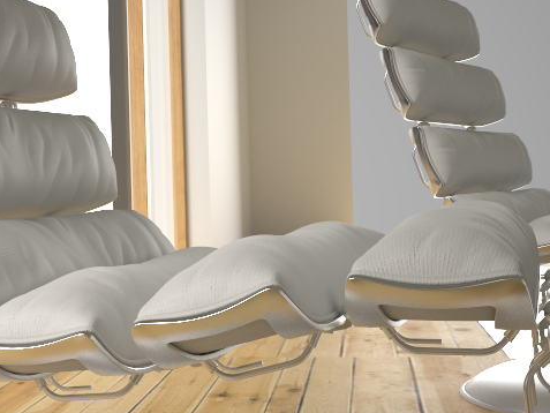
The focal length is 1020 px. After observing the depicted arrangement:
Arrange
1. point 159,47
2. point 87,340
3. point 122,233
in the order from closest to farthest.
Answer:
point 87,340 < point 122,233 < point 159,47

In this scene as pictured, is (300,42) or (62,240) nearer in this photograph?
(62,240)

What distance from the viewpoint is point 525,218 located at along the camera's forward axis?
1949 millimetres

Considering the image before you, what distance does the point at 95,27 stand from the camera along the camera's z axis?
12.0 ft

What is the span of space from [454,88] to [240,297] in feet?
4.49

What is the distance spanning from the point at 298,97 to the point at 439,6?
5336 mm

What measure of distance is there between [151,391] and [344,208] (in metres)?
5.44

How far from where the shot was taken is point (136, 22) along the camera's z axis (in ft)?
14.4

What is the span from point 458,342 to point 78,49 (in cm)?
163

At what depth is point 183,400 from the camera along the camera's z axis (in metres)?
2.01

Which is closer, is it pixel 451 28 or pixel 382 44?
pixel 382 44

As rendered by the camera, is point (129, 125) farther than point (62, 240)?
Yes

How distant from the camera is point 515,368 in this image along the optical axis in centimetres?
202

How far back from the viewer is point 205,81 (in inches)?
213

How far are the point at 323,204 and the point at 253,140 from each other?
2.29 ft

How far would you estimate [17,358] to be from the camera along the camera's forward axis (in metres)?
0.80

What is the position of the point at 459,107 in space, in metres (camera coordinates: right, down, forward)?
(0.37, -0.20, 2.10)

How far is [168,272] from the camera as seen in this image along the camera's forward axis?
3.31ft

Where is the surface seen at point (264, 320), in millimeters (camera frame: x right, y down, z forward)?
(-8, 85, 768)

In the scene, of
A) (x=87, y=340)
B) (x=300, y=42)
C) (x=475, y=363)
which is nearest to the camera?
(x=87, y=340)

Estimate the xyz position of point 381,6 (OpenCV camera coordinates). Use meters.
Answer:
(0.20, -0.38, 1.93)

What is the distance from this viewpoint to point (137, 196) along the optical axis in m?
4.33

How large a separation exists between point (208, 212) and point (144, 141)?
108cm
